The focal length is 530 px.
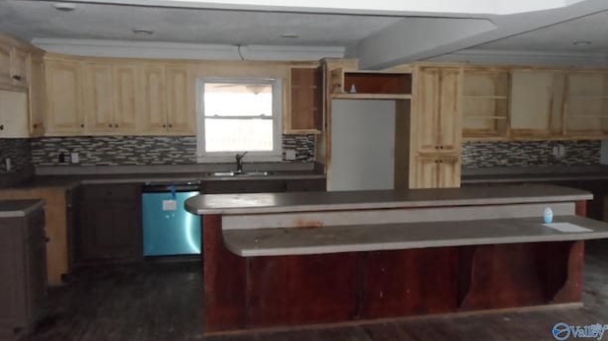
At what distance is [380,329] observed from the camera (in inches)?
150

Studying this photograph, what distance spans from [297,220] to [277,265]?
360mm

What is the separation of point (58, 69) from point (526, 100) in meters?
5.25

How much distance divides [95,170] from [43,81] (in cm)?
109

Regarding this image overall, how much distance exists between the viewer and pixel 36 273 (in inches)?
152

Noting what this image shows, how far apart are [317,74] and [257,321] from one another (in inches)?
123

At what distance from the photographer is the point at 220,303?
12.2 ft

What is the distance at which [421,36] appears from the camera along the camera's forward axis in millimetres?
4162

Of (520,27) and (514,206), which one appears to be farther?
(514,206)

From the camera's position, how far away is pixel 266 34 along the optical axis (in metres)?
5.22

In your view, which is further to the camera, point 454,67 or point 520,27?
point 454,67

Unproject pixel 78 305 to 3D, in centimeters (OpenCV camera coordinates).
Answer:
(-183, 109, 428)

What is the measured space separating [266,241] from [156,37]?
3092 mm

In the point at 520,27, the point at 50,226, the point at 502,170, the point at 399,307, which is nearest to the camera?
the point at 520,27

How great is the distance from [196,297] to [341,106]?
2.78 metres

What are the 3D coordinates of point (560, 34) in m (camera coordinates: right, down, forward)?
(2.43, -1.30, 5.04)

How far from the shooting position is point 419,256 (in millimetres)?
3964

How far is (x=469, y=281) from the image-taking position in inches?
156

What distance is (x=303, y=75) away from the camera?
5961 mm

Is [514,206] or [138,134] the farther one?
[138,134]

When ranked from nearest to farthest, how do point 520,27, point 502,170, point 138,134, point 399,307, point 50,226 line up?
point 520,27, point 399,307, point 50,226, point 138,134, point 502,170

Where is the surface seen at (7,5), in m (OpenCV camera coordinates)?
(-2.21, -1.23, 3.94)

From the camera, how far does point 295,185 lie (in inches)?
225
